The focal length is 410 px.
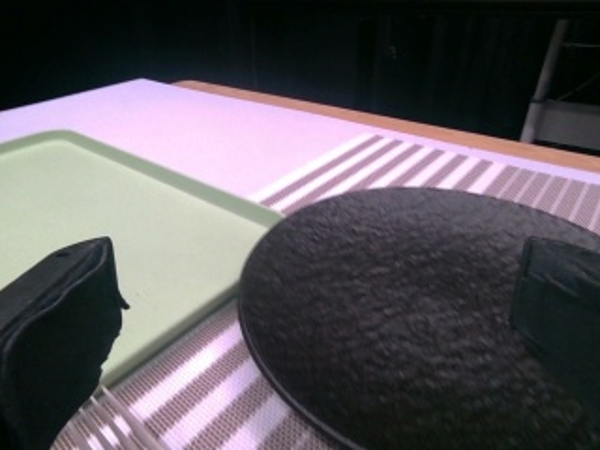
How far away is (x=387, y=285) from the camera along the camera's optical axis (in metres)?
0.228

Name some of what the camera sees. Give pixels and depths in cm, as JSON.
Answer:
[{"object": "plate", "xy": [405, 300], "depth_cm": 21.7}]

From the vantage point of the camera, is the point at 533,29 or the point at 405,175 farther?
the point at 533,29

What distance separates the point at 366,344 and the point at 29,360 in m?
0.154

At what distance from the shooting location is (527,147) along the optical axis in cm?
45.8

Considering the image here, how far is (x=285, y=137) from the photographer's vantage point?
1.495ft

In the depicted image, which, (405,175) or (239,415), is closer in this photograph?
(239,415)

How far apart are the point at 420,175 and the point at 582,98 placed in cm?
159.9

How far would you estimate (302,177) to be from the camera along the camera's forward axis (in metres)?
0.369

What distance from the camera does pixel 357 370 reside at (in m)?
0.175

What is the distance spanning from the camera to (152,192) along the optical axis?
341 millimetres

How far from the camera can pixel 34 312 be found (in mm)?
61

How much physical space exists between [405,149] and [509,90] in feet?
5.043

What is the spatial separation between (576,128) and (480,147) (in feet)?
4.209

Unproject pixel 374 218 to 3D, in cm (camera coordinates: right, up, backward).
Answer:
(4.9, 0.4, -27.6)

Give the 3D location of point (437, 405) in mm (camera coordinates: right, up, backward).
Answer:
(53, -70, -161)

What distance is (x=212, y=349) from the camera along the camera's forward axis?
20.2 cm

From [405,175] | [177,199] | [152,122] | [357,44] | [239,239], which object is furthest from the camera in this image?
[357,44]
